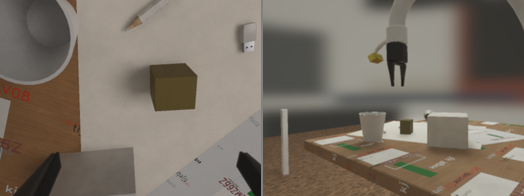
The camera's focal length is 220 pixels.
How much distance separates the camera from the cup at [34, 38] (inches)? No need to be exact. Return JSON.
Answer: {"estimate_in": 10}
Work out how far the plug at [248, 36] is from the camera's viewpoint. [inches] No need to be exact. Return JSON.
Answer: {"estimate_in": 10}
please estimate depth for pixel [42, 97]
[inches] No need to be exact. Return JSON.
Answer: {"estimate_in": 11}
